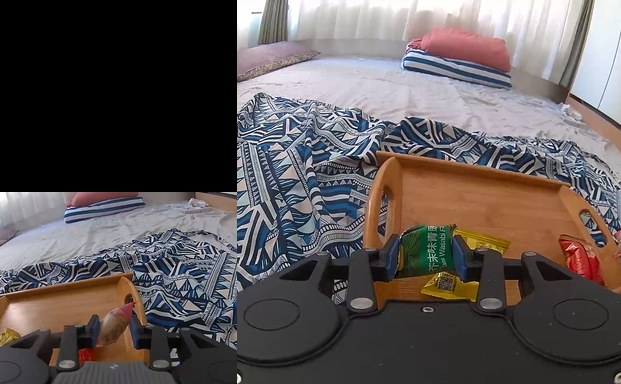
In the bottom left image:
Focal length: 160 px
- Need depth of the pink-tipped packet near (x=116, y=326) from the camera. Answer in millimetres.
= 132
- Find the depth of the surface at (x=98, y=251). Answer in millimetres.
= 551
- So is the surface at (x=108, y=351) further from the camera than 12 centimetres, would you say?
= yes
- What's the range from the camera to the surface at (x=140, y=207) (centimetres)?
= 112.6
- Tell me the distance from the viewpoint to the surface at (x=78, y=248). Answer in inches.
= 23.2
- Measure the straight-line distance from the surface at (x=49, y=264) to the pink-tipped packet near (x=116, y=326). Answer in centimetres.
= 40.6
